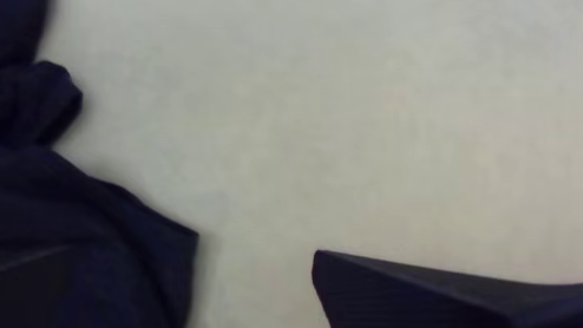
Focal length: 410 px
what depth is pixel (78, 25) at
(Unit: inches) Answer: about 8.6 inches
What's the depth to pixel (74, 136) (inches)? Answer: about 8.2 inches
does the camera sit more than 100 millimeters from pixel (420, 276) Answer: no
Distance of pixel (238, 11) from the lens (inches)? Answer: about 9.0 inches
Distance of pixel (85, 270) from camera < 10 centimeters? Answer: no
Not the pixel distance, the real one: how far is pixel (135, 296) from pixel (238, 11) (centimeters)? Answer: about 17.0 centimeters
